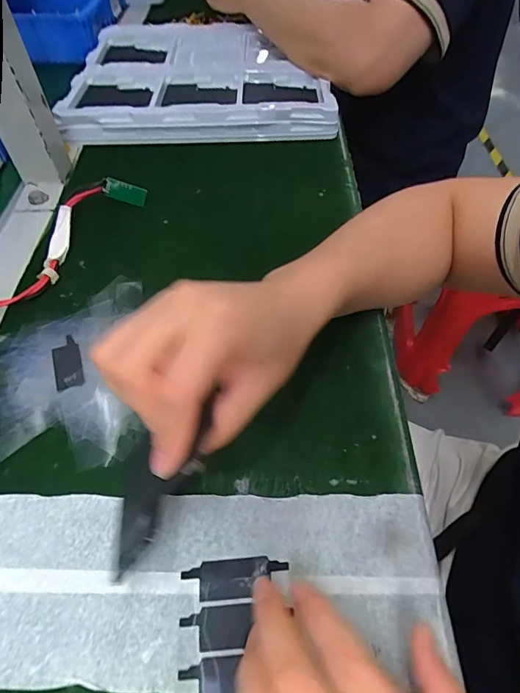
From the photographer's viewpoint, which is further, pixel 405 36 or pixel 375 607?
pixel 405 36

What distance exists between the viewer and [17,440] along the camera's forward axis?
271mm

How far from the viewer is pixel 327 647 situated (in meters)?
0.17

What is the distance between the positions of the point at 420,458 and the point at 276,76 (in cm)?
49.3

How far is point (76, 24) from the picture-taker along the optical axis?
0.55 m

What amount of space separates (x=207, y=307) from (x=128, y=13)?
0.85 m

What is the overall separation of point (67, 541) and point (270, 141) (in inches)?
17.09

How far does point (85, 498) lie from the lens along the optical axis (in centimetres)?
24.9

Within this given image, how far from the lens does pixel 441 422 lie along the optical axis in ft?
3.85

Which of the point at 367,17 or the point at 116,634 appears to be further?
the point at 367,17

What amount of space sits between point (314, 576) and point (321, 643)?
0.178ft

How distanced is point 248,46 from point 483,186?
42.4cm

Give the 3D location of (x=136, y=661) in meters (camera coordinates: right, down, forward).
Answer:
(-0.060, 0.152, 0.203)

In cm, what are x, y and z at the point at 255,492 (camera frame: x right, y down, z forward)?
(-0.2, 8.7, 24.9)

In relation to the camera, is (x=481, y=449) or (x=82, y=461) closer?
(x=82, y=461)

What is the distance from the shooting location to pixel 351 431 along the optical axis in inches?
10.72

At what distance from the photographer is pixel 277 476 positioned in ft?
0.84

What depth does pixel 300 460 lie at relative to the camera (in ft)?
0.85

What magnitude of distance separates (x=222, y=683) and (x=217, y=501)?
8.4cm

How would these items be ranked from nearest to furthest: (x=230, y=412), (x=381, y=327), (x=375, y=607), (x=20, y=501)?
(x=230, y=412) → (x=375, y=607) → (x=20, y=501) → (x=381, y=327)

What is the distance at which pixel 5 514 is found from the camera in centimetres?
24.4

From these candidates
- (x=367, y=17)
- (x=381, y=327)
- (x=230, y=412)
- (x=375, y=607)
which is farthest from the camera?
(x=367, y=17)

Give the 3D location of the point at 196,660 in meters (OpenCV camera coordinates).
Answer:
(-0.031, 0.152, 0.202)
